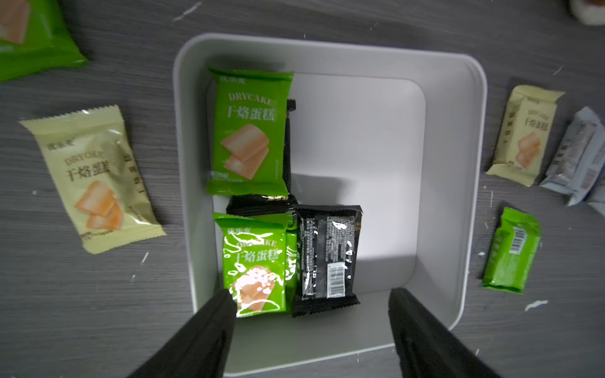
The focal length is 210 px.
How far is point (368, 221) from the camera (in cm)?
19.3
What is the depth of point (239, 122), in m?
0.132
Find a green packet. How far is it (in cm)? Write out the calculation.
Position in the image: (517, 235)
Edges: (500, 290), (525, 213)
Apparent size = sqrt((525 - 500)^2 + (290 - 213)^2) = 81 px
Physical size ≈ 8.0 cm
Distance from the camera = focal length * physical size / apparent size = 210 * 8.0 / 81 = 20.7 cm
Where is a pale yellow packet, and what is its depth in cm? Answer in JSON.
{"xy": [83, 140], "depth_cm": 13.5}
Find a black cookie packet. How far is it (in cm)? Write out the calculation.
Position in the image: (328, 225)
Edges: (325, 310), (328, 205)
Apparent size = sqrt((328 - 325)^2 + (310 - 205)^2) = 105 px
Physical size ≈ 7.5 cm
Distance from the camera = focal length * physical size / apparent size = 210 * 7.5 / 105 = 15.0 cm
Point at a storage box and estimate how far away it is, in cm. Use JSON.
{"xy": [387, 118], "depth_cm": 18.3}
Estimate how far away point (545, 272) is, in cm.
24.8
